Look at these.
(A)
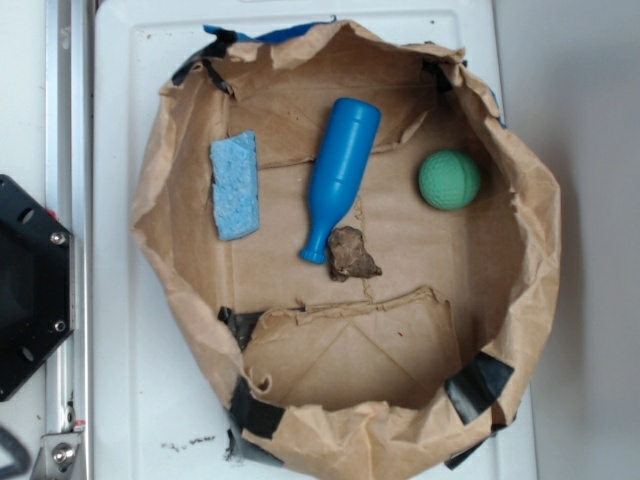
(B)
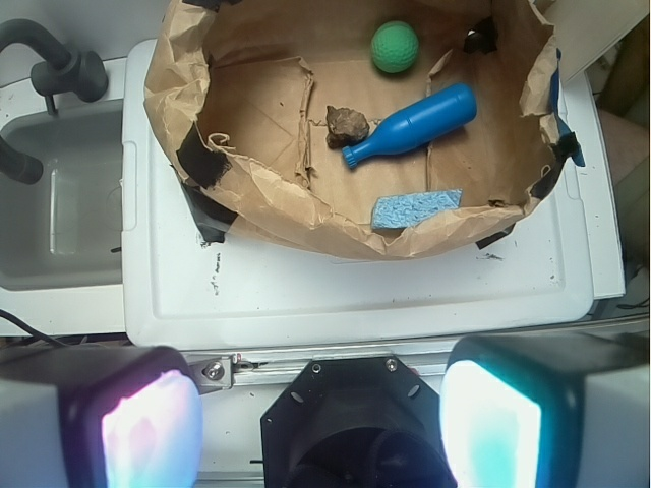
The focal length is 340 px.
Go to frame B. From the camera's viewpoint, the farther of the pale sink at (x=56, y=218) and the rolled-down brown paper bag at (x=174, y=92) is the pale sink.
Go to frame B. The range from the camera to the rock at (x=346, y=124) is 0.27 meters.
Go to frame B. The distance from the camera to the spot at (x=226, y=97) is 0.30 meters.
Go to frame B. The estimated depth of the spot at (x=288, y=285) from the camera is 0.29 meters.
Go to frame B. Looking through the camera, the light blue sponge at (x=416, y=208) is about 0.26 meters away.
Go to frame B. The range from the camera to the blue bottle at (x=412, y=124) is 0.26 meters.
